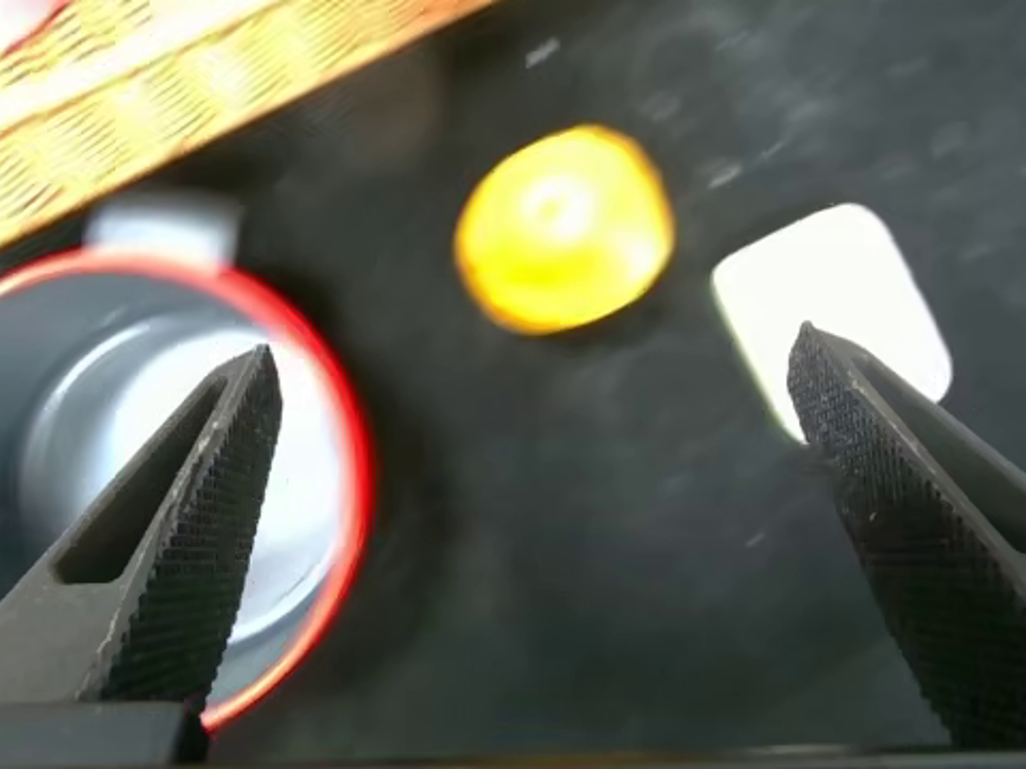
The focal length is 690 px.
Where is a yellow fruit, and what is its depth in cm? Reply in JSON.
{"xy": [565, 236], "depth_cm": 23.1}
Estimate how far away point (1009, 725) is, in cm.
7.2
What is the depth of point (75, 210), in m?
0.270
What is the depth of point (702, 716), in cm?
27.0
